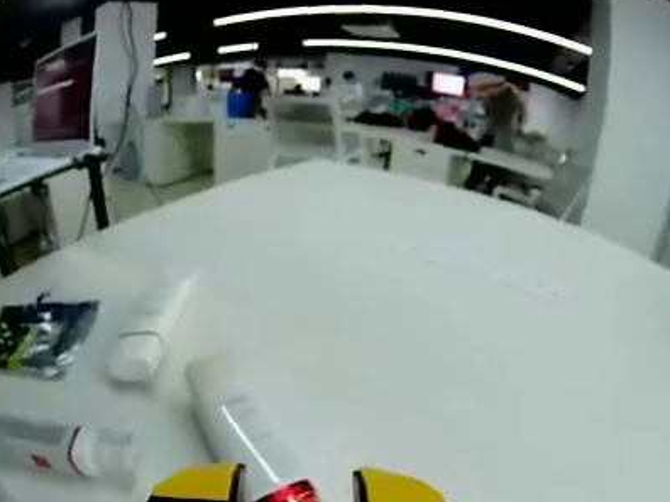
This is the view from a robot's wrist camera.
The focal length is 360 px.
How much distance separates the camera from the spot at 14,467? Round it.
The spot at 14,467 sits about 14 cm away.
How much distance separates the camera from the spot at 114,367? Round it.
The spot at 114,367 sits about 23 cm away.
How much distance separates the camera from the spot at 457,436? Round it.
The spot at 457,436 sits about 24 cm away.
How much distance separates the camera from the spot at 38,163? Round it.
The spot at 38,163 sits about 51 cm away.
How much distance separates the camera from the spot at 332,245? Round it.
The spot at 332,245 sits about 53 cm away.
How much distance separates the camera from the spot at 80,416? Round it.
The spot at 80,416 sits about 20 cm away.
